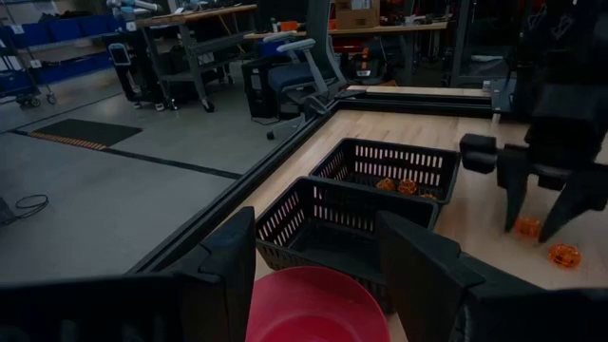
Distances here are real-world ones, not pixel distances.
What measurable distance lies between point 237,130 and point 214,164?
66.1 cm

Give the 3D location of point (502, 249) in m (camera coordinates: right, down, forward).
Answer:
(0.192, 0.074, 0.299)

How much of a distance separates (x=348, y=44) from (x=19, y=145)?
3469 millimetres

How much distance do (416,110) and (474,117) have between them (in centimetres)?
10.6

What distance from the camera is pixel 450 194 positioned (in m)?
0.302

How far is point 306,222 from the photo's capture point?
1.177ft

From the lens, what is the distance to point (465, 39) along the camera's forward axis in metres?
2.213

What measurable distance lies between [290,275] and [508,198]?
0.240 meters

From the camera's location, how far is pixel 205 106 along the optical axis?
3.458 meters

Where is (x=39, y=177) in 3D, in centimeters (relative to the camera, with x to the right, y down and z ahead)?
(-213.9, 2.7, 244.1)

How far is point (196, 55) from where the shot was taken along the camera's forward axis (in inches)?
132.72

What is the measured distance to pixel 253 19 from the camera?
11.538 feet

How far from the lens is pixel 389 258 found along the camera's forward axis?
3.62 inches

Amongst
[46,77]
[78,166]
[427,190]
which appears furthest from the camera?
[46,77]

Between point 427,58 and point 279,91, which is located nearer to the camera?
point 279,91

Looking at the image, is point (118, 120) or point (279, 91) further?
point (118, 120)

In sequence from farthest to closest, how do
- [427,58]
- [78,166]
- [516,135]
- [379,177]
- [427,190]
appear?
[427,58] → [78,166] → [516,135] → [379,177] → [427,190]

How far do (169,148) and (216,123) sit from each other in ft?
2.004

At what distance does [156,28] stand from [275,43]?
5.956 feet

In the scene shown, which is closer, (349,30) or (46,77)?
(349,30)

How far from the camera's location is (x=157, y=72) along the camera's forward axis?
3482 millimetres

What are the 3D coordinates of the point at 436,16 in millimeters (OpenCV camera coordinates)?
(1015, -1222, 2371)

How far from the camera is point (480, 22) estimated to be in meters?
2.581
